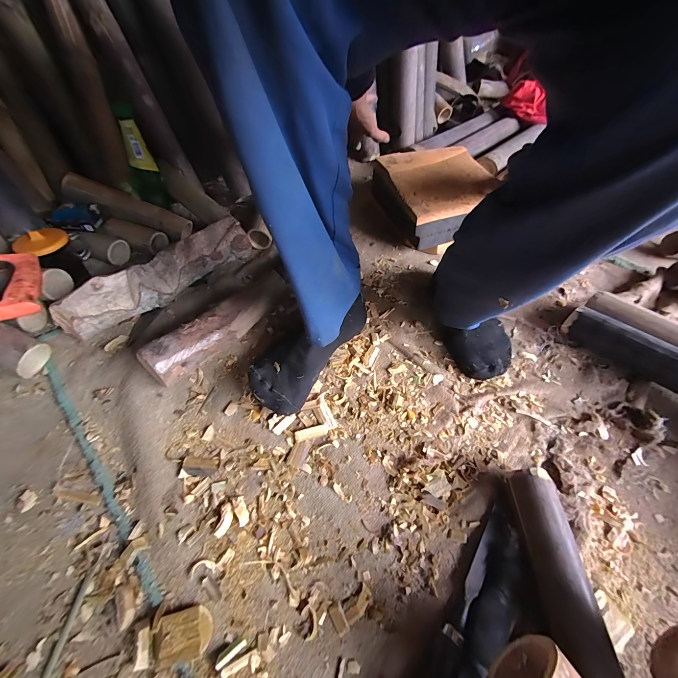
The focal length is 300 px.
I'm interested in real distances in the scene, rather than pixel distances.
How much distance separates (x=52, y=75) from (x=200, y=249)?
60.5cm

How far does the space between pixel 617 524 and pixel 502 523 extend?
5.71 inches

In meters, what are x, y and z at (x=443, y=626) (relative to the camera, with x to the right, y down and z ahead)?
(0.104, 0.288, 0.301)

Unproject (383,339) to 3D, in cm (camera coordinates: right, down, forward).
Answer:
(7.9, 0.0, 53.3)

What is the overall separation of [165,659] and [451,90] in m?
1.56

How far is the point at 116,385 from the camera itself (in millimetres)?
446

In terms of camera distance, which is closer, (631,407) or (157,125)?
(631,407)

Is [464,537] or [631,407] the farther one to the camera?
[631,407]

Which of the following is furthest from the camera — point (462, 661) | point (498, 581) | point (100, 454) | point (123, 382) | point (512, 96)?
point (512, 96)

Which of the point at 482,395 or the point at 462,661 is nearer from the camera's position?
the point at 462,661

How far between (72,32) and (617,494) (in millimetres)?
1285

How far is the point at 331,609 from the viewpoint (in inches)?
12.44

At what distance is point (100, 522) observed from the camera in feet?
1.16

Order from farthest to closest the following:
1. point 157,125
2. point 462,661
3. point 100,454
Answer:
point 157,125 > point 100,454 > point 462,661

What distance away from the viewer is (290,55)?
0.20 m

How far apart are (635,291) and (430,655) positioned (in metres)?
0.68

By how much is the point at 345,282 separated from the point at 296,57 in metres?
0.22

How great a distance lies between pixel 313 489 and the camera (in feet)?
1.27

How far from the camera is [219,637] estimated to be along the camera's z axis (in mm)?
299

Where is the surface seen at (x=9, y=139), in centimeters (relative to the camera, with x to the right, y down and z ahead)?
(-74.1, -44.7, 67.7)

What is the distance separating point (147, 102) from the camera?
0.69 metres

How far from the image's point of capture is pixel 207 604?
1.027 ft

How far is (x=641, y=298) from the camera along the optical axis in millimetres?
576
